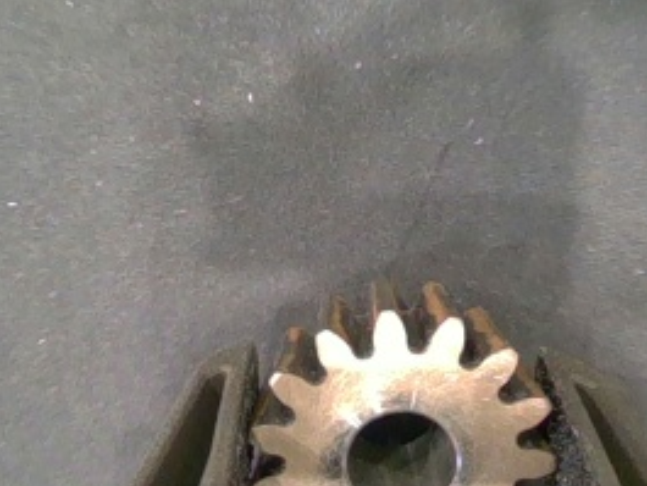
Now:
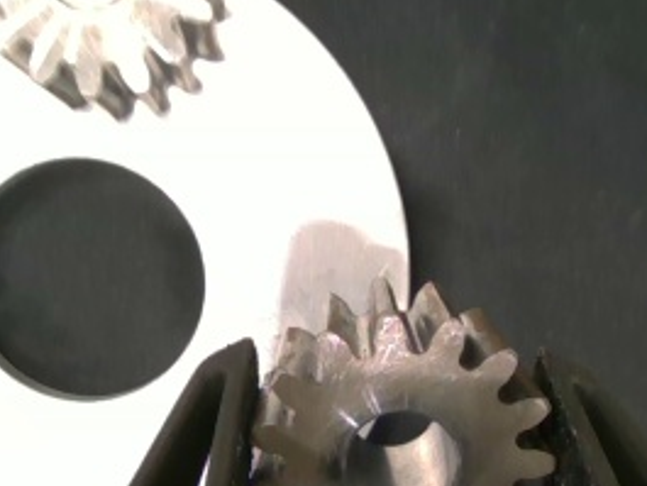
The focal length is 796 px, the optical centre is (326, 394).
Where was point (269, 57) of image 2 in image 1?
out of view
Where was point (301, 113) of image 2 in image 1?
out of view
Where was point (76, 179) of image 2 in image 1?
out of view
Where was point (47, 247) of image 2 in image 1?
out of view
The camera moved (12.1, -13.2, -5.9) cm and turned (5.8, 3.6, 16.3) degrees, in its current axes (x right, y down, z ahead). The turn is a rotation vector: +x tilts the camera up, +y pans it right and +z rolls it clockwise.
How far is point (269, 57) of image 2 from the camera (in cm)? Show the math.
In image 1: out of view, so can't triangulate
Depth: about 16.2 cm
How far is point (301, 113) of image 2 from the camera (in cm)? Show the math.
In image 1: out of view, so can't triangulate
Depth: about 16.6 cm
